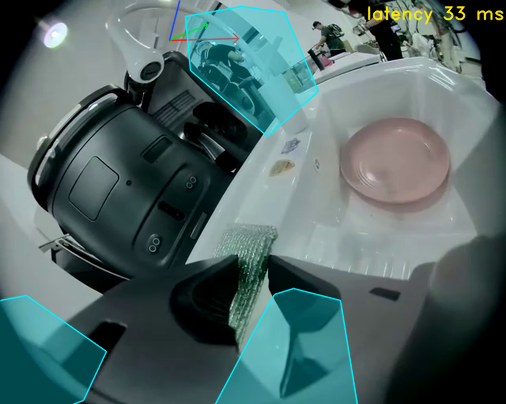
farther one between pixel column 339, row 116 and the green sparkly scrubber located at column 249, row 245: pixel column 339, row 116
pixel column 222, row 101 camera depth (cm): 45
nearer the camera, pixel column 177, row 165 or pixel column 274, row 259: pixel column 274, row 259
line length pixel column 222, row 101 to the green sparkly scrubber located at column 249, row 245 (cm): 61
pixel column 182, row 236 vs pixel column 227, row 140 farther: pixel column 227, row 140
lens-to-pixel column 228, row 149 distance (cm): 59
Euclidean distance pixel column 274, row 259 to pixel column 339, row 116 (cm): 41
